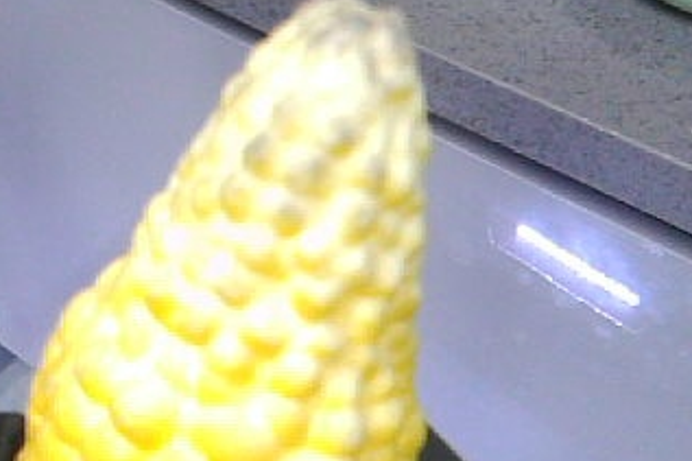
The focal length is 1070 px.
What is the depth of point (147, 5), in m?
0.75
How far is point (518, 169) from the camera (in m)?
0.62
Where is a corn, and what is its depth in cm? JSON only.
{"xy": [230, 427], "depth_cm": 9.1}
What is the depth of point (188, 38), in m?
0.74
